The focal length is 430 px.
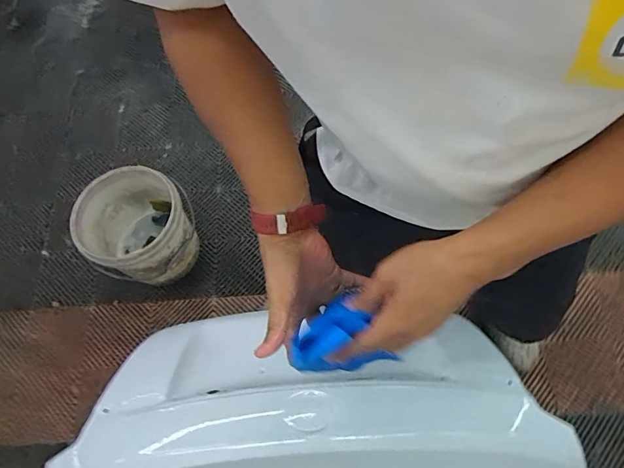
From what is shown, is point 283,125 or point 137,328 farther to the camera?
point 137,328

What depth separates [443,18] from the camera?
22.1cm

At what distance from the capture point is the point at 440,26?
0.23 m

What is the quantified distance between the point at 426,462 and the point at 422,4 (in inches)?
46.14

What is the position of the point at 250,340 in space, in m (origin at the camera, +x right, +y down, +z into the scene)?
(-0.153, 0.267, 1.070)

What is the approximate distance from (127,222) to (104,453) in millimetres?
763

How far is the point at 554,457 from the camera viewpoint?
915 mm

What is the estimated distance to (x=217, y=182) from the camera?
1.57 m

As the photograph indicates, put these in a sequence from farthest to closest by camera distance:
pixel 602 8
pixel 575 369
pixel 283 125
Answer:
1. pixel 575 369
2. pixel 283 125
3. pixel 602 8

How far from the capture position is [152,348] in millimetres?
1041

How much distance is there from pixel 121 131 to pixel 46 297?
0.69 m

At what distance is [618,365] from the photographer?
1252mm

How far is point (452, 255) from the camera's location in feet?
1.24

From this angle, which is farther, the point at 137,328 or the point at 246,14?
the point at 137,328

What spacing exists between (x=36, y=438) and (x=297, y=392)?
0.87 meters

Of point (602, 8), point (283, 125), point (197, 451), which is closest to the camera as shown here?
point (602, 8)

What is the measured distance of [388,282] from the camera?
1.304 feet

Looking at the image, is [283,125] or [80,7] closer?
[283,125]

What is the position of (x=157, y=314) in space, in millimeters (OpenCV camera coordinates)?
(-501, 261, 1387)

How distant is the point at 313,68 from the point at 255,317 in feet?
2.98

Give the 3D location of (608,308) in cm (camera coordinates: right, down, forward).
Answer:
(90.8, 22.9, 130.5)

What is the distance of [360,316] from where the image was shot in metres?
0.42

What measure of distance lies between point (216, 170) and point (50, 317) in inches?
28.83
